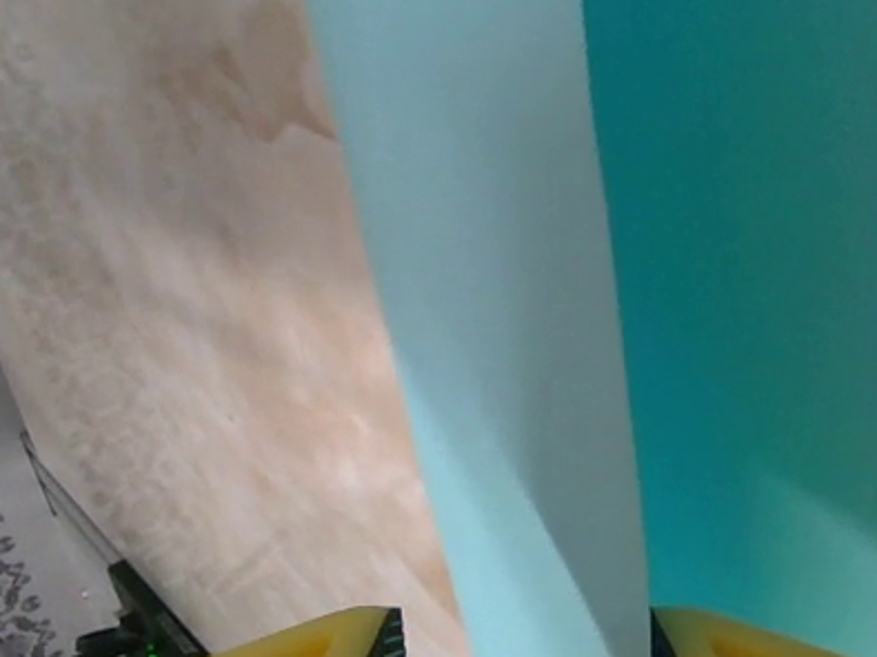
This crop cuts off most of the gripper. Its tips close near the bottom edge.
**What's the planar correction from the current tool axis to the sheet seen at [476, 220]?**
Move the gripper 0.7 cm left and 2.6 cm up.

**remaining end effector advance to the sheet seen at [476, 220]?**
6.1 cm ahead.

